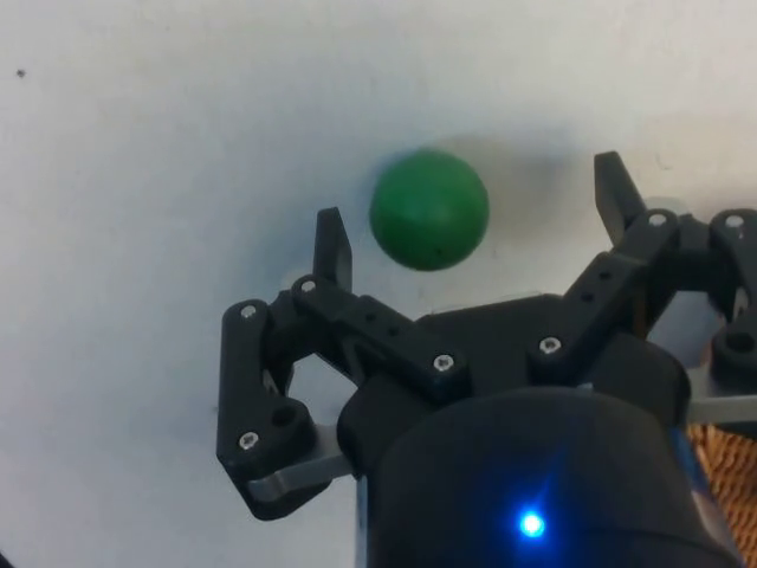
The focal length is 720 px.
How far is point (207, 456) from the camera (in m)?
0.397
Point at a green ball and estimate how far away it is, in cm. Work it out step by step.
Pixel: (429, 208)
Edges: (415, 268), (444, 151)
Span in the image = √((444 − 415)² + (268 − 151)²) = 121 px
Physical span ≈ 4.2 cm
Depth = focal length × physical span ÷ span in the image = 720 × 4.2 ÷ 121 = 25.0 cm
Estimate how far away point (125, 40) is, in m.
0.244
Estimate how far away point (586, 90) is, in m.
0.253
